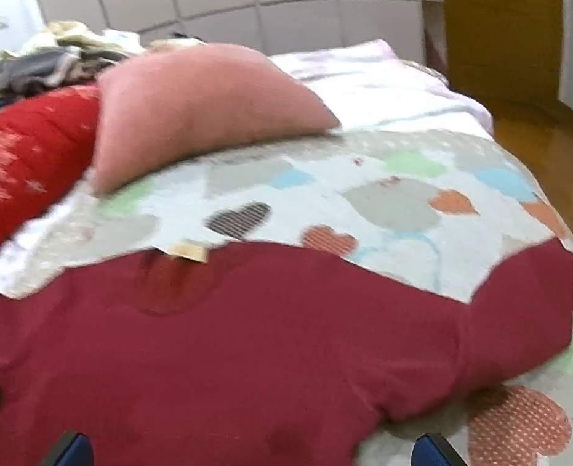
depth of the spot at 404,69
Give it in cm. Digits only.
103.3
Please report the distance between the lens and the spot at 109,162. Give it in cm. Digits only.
54.9
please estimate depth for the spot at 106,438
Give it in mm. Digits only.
234
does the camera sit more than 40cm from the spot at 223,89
Yes.
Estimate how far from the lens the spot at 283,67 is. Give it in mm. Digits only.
1087
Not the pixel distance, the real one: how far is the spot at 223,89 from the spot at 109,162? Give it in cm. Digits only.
21.4
